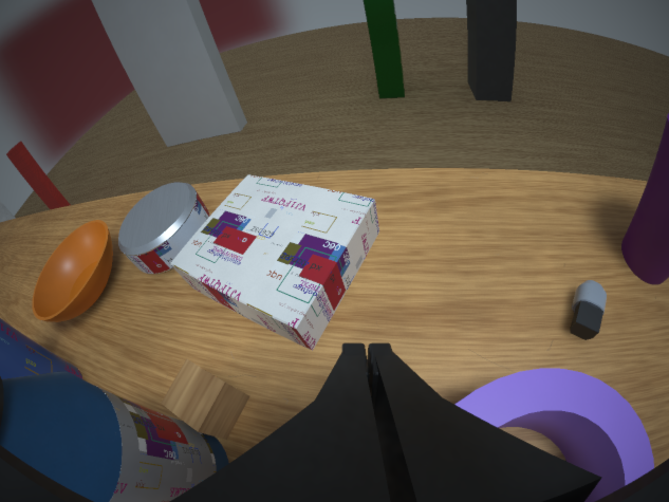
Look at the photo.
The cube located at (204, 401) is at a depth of 14 centimetres.
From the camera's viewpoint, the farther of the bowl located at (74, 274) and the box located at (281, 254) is the bowl.
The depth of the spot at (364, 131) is 155 centimetres.
